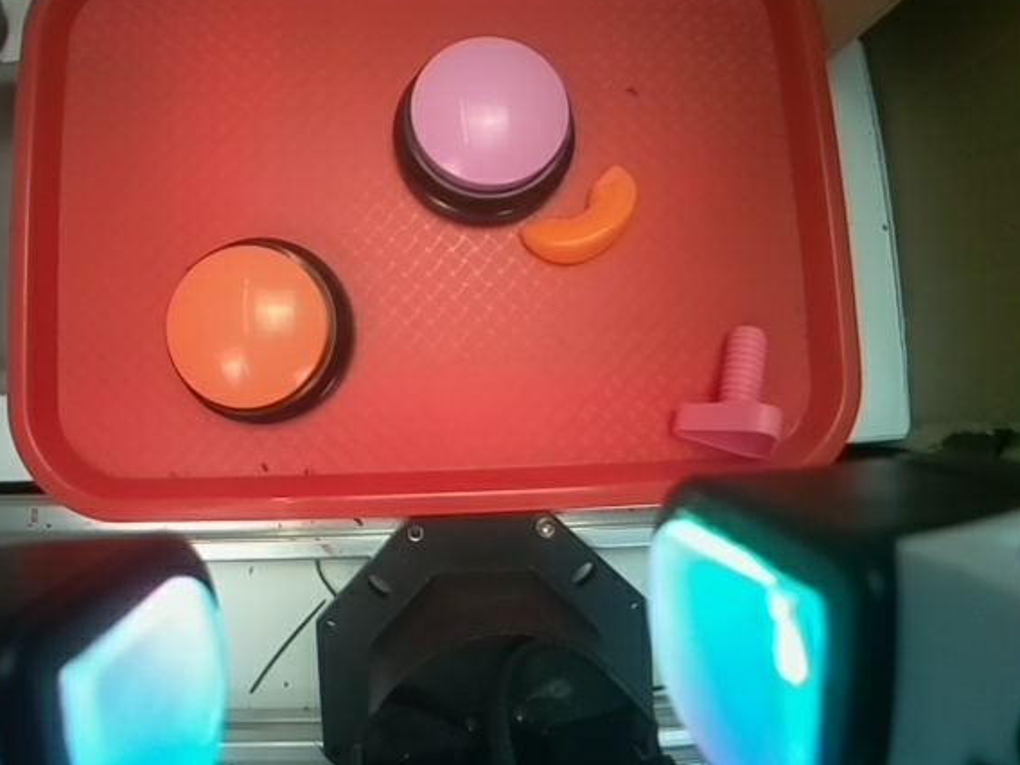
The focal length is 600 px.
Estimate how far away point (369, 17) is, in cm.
29.4
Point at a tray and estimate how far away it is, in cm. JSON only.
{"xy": [110, 81], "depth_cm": 29.1}
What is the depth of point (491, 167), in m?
0.255
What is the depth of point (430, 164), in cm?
26.0
